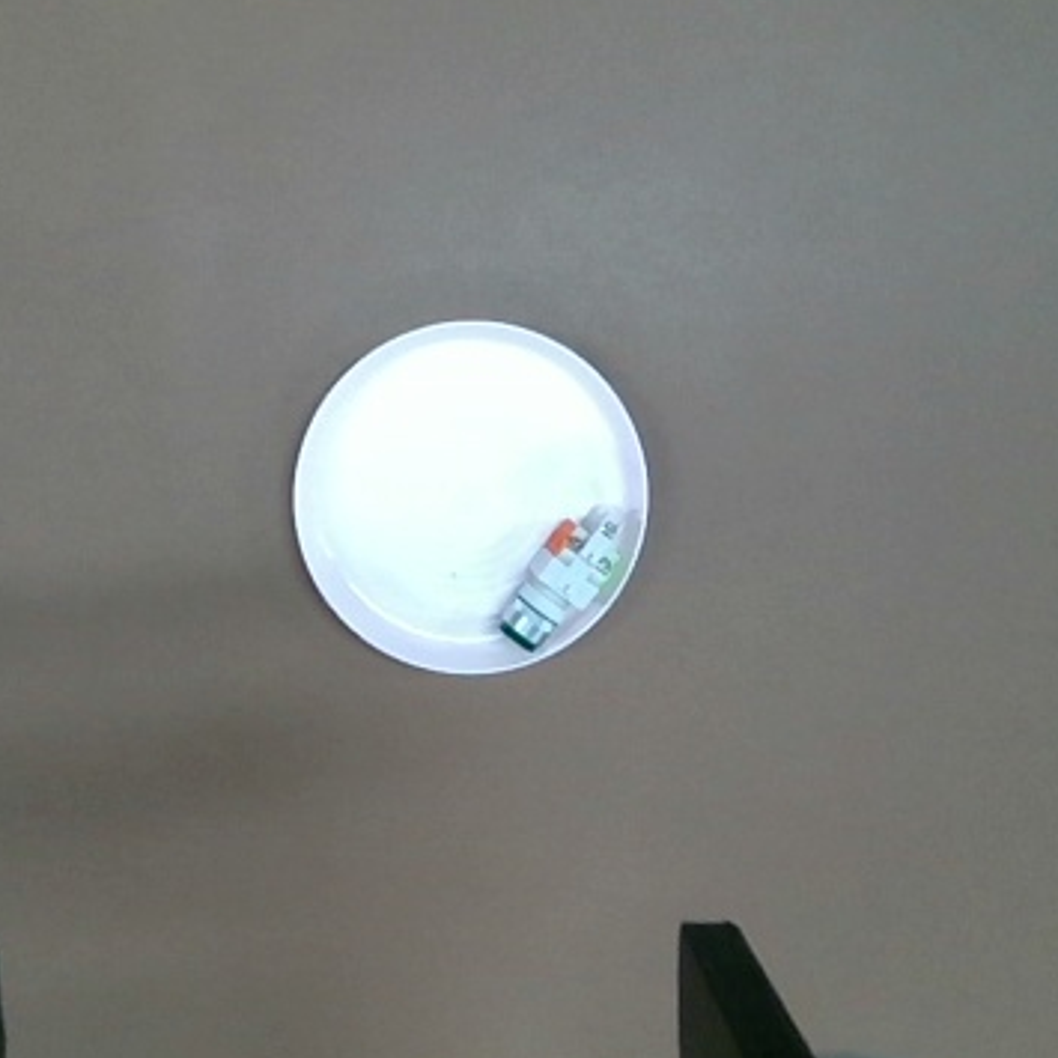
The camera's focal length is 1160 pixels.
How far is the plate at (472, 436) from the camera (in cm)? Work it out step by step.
True size ~ 18.4 cm
Edges: (296, 497), (648, 497)
Size in pixels = 648 - 296 = 352 px
Depth = focal length * true size / size in pixels = 1160 * 18.4 / 352 = 60.6 cm
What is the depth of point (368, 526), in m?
0.614
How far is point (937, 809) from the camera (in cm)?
64.4
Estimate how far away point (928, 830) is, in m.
0.646
